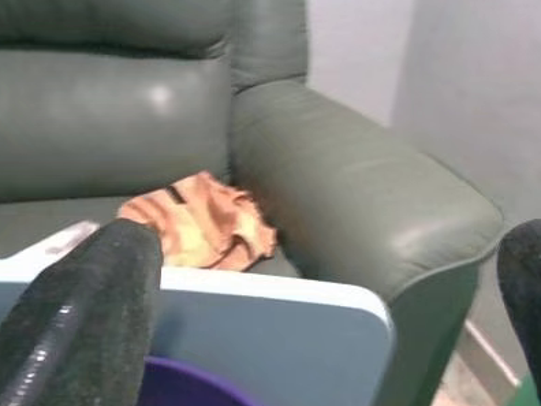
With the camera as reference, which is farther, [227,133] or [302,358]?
[227,133]

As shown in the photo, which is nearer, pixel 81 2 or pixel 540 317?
pixel 540 317

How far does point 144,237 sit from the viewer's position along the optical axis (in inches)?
3.73

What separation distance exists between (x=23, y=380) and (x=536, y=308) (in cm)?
7.3

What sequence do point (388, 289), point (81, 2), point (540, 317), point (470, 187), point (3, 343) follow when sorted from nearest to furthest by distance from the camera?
point (3, 343), point (540, 317), point (388, 289), point (470, 187), point (81, 2)

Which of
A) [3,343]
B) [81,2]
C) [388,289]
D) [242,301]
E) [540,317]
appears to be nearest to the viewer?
[3,343]

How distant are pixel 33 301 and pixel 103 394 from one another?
0.015 m

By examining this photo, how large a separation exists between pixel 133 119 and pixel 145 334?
90.6 centimetres

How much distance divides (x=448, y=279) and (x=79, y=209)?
1.938 ft

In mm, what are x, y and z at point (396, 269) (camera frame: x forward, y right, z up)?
(650, 150, -79)

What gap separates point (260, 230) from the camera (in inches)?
32.38

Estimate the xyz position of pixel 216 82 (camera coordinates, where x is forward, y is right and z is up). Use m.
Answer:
(1.033, -0.099, 0.222)

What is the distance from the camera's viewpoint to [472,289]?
0.736 m

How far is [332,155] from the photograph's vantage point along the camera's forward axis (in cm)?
84.4

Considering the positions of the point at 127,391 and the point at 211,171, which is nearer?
the point at 127,391

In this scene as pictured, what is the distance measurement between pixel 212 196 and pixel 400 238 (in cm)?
33.7

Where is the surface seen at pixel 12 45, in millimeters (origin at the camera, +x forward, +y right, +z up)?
(952, -431, 263)

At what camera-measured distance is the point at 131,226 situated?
3.75 inches

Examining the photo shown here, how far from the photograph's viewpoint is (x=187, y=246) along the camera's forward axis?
0.809 m

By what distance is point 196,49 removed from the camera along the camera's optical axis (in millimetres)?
1012

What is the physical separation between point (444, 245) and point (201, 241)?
1.145 ft

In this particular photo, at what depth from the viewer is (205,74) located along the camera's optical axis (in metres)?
1.022

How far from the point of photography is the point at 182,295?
0.393 metres
